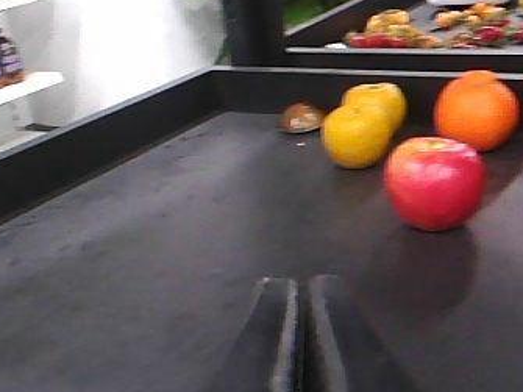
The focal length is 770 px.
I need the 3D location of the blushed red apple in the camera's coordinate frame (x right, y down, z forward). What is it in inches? (5.0, 1.2, 28.6)
